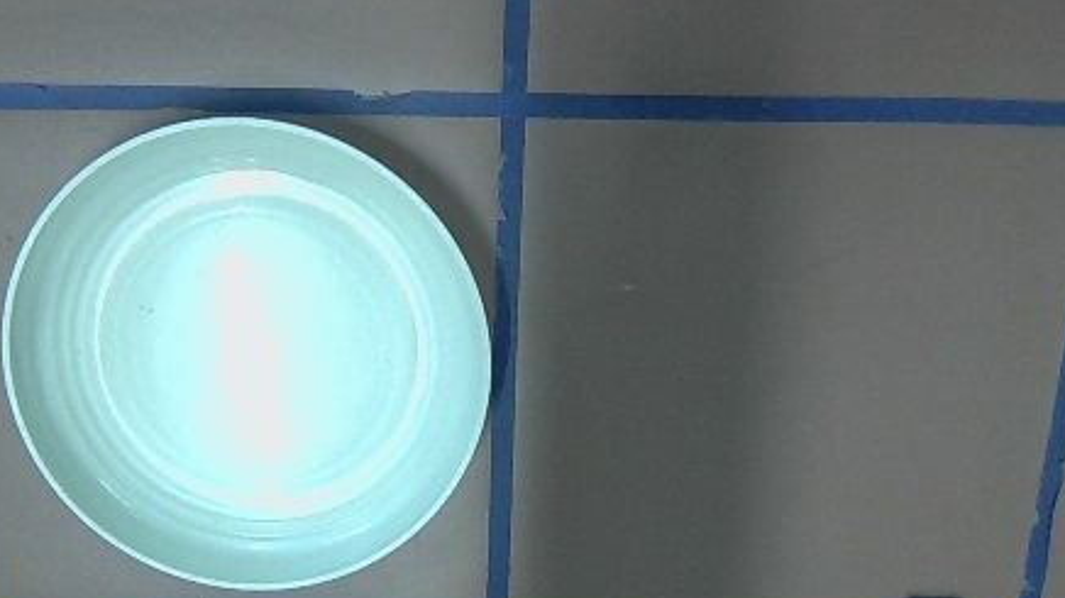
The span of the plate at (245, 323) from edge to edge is 0.196 metres.
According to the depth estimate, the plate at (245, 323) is 0.473 metres from the camera.
